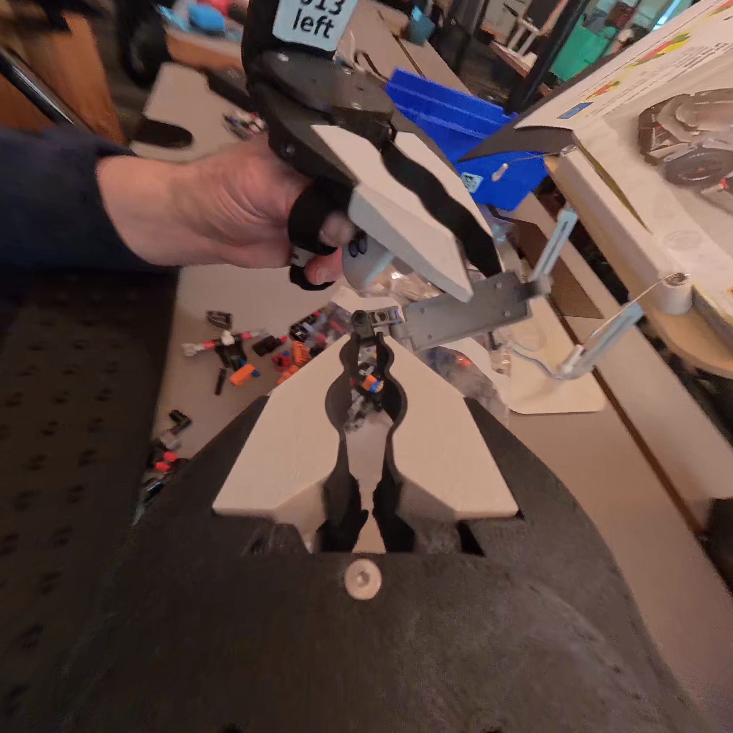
depth to pixel [433, 104]	62.1 centimetres.
depth to pixel [570, 438]	34.6 centimetres.
depth to pixel [374, 355]	28.9 centimetres.
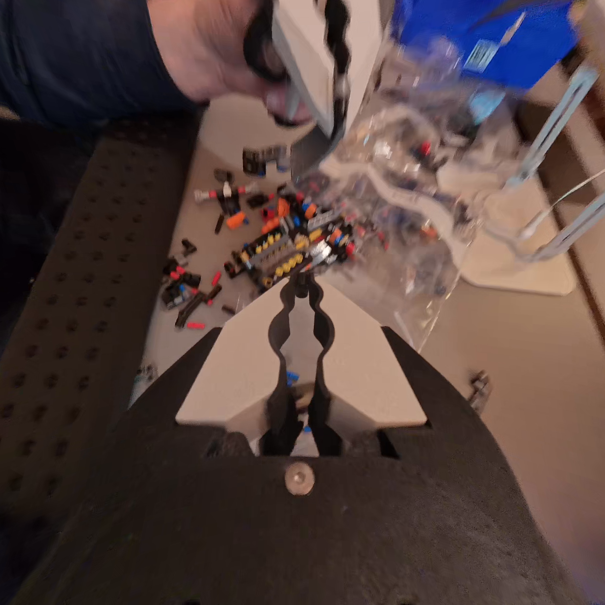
depth to pixel [440, 429]	6.2 centimetres.
depth to pixel [438, 346]	27.1 centimetres.
depth to pixel [277, 152]	16.5 centimetres.
